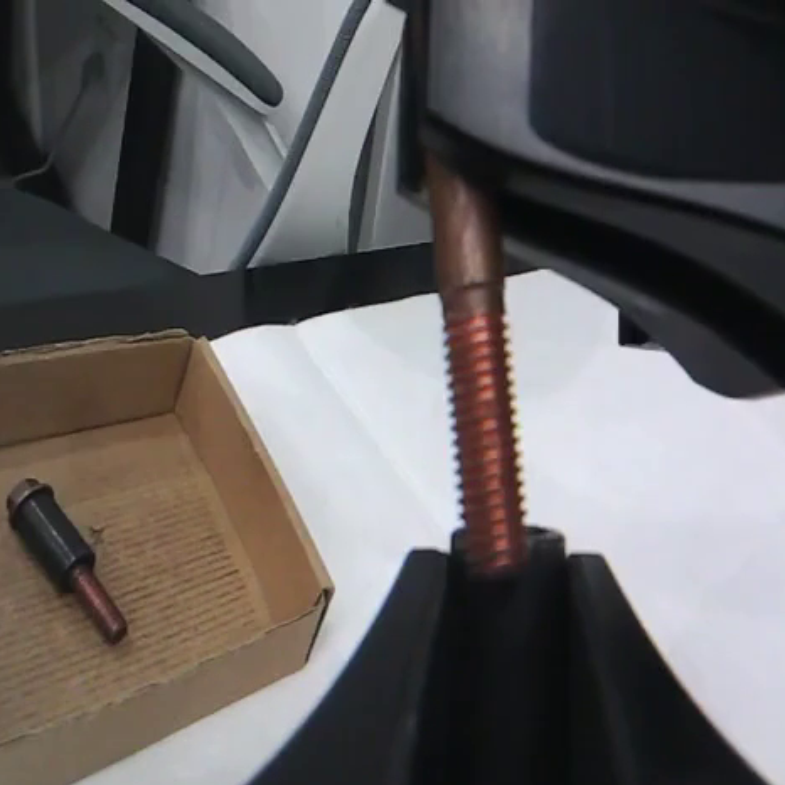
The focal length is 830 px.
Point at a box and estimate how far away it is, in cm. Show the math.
Position in the image: (213, 489)
Edge pixels: (145, 336), (145, 747)
Span in pixels = 747 - 336 = 411 px
Actual span ≈ 18.9 cm
Depth = focal length * actual span / span in pixels = 830 * 18.9 / 411 = 38.2 cm
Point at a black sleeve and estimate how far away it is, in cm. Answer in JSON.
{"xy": [507, 674], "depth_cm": 9.9}
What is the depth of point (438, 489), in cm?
47.4
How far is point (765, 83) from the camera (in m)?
0.115
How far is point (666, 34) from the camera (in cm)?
11.0
